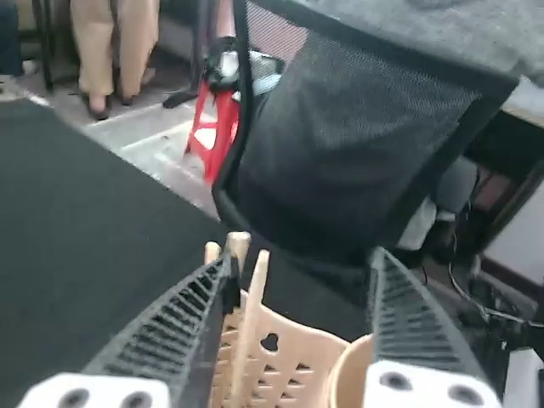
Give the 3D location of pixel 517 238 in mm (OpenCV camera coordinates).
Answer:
(891, 141, 1380)

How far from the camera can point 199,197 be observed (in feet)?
5.04

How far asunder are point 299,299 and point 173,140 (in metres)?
1.50

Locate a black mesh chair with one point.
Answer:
(369,111)

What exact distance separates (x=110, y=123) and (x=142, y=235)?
4.962 ft

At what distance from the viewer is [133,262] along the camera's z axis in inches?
15.26

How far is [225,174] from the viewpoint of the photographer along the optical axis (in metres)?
0.75

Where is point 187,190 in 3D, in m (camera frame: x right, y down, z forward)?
(-0.321, -0.032, 1.551)

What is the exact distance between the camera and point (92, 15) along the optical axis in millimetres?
1596

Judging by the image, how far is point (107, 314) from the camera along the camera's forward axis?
34.1 centimetres

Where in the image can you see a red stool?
(213, 119)

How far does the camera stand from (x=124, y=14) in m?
1.66

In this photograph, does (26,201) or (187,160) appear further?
(187,160)

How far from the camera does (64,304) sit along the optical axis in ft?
1.11

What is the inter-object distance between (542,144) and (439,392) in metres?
1.35

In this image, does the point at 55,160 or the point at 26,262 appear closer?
the point at 26,262

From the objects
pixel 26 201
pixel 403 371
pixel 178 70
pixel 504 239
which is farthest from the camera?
pixel 178 70

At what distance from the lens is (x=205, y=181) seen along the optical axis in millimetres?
1621

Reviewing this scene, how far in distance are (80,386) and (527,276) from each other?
1.69 meters
